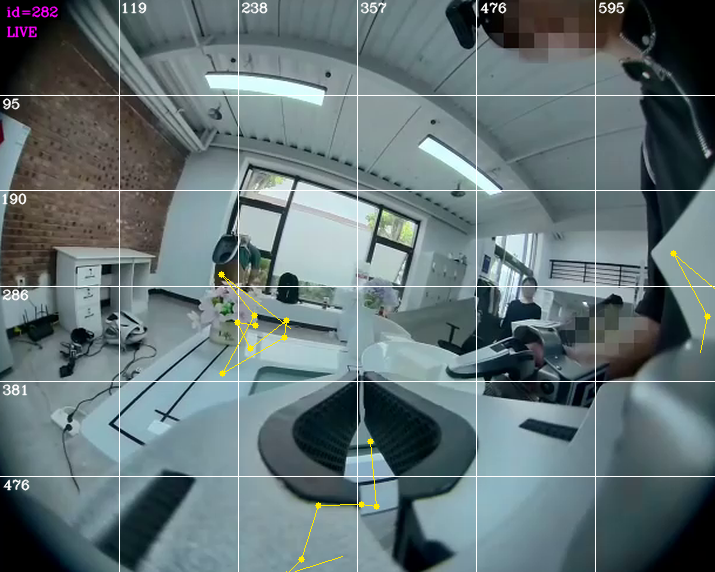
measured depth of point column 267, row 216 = 9.2 ft.
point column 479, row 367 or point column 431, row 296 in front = Point column 479, row 367.
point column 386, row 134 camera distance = 5.9 ft.
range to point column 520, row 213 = 7.7 ft.
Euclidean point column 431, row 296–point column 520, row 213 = 7.4 ft.
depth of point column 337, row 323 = 10.1 ft.
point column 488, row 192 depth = 5.8 ft.
